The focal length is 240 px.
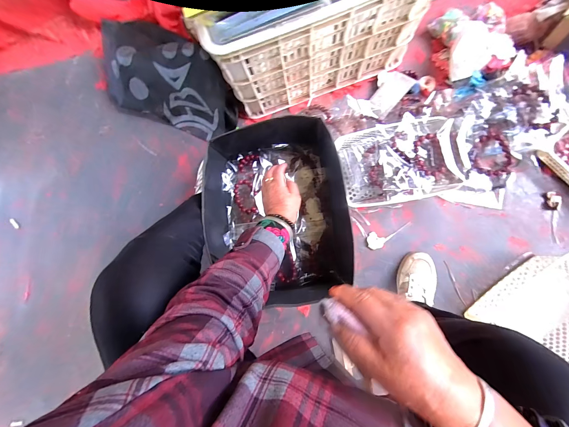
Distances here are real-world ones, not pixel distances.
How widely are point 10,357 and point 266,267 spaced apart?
44.60 inches

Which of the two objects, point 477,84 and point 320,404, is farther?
point 477,84

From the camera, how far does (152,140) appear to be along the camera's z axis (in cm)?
77.9

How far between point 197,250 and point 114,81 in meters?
0.614

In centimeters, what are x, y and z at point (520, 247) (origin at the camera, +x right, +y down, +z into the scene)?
(64.5, 9.3, 66.8)

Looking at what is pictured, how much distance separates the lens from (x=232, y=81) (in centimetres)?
56.9

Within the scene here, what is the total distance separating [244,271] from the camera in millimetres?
364

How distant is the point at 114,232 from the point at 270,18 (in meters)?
0.748

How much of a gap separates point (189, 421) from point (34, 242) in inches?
39.03

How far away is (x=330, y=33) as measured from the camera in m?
0.515

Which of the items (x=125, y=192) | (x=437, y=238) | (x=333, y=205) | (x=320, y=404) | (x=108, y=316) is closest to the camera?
(x=320, y=404)

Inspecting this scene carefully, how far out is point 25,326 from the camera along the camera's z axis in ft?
2.664

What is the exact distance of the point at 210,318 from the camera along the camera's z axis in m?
0.274

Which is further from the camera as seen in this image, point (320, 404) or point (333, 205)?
point (333, 205)

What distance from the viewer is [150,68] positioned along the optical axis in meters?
0.658

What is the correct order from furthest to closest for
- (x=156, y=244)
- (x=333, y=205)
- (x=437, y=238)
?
(x=437, y=238) > (x=333, y=205) > (x=156, y=244)

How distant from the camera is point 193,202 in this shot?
61.6 centimetres

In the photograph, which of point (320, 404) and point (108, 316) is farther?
point (108, 316)

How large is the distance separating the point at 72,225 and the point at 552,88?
125.8 centimetres

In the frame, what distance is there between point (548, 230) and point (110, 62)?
1304mm

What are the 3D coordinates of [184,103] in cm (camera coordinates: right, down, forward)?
(-28.8, -31.7, 70.5)

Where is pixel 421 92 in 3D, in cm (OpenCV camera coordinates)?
(38.1, -33.7, 68.1)

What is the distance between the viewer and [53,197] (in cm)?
77.6
